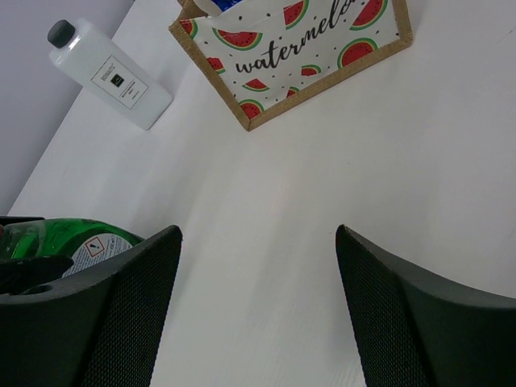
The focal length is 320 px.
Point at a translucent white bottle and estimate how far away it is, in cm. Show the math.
Pixel: (85, 52)
Endpoints: (91, 90), (122, 50)
Span in pixels = √((122 − 91)² + (90 − 50)²) = 51 px
Real span ≈ 7.1 cm
Depth = focal length × real span ÷ span in pixels = 320 × 7.1 ÷ 51 = 44.5 cm
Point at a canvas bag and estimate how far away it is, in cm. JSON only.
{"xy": [269, 54], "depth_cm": 32.9}
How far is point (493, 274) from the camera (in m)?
0.242
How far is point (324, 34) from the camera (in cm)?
33.0
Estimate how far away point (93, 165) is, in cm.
56.4
